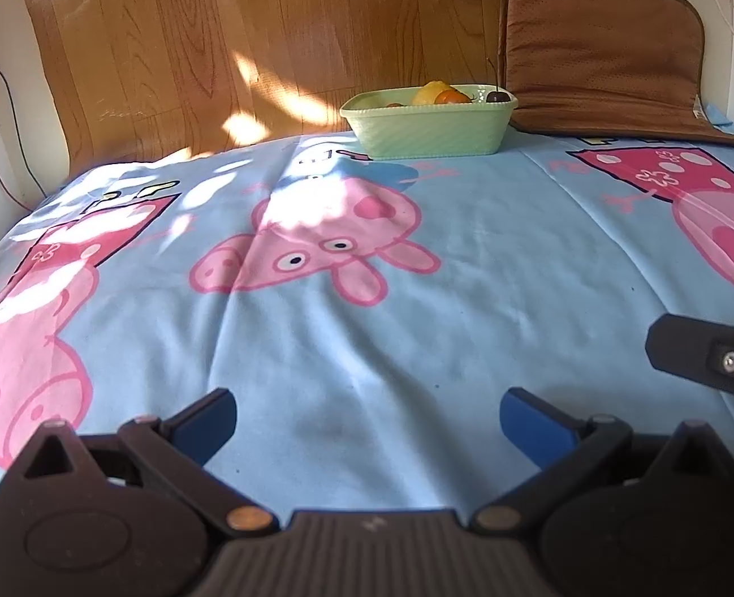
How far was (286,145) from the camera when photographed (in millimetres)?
476

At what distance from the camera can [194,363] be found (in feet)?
0.643

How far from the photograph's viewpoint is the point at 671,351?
10.5 cm

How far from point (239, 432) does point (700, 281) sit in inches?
10.19

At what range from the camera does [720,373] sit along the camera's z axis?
0.084 metres

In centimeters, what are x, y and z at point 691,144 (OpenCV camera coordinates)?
(39.6, -18.8, 37.6)

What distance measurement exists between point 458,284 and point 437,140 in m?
0.204

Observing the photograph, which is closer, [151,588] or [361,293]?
[151,588]

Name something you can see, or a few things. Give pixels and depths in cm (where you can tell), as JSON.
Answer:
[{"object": "orange fruit", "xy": [453, 97], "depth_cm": 36.4}, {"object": "dark cherry", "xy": [498, 97]}, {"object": "brown cushion", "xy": [601, 53], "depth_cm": 45.9}, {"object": "wood-grain sheet", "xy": [262, 25], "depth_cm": 45.8}, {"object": "pale green basket", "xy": [429, 132], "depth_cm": 36.0}, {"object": "blue cartoon-pig cloth", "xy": [364, 336], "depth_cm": 19.7}]

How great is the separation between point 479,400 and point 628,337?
0.083 m

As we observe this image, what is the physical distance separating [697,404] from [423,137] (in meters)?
0.314

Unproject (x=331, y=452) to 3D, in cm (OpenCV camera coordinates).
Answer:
(-1.4, 5.9, 15.2)

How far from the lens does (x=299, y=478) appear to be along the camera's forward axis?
145 mm

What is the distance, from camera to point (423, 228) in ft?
0.879

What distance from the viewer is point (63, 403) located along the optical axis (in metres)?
0.181

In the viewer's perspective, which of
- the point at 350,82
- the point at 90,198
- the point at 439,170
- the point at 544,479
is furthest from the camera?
the point at 350,82

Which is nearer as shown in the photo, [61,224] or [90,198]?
[61,224]

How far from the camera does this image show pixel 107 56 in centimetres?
46.0
